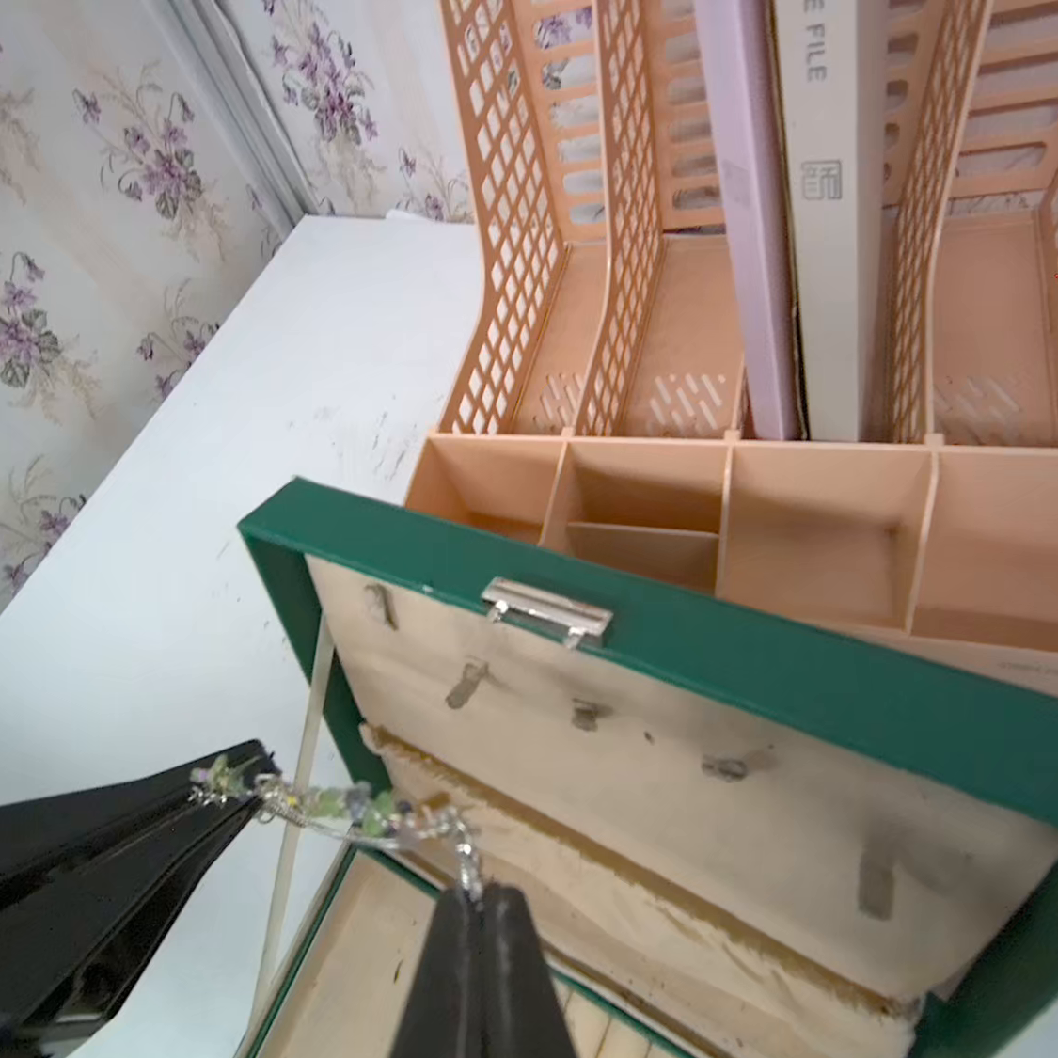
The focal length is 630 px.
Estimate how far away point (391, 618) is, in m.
0.216
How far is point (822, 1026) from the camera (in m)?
0.203
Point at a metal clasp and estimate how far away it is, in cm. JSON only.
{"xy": [541, 608], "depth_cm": 15.3}
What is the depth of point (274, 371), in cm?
59.5
